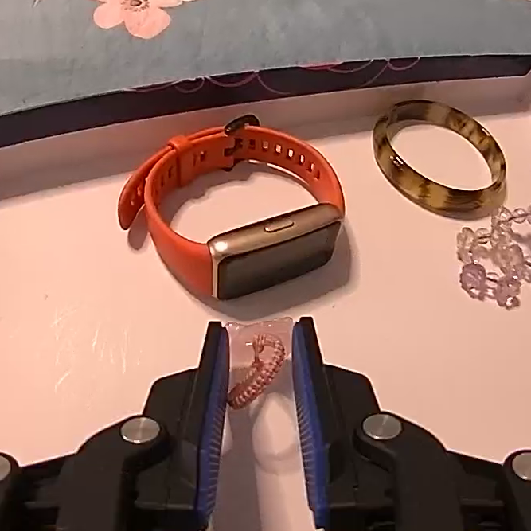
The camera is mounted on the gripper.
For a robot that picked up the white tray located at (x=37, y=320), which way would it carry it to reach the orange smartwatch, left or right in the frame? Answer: Right
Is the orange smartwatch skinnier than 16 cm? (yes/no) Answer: Yes
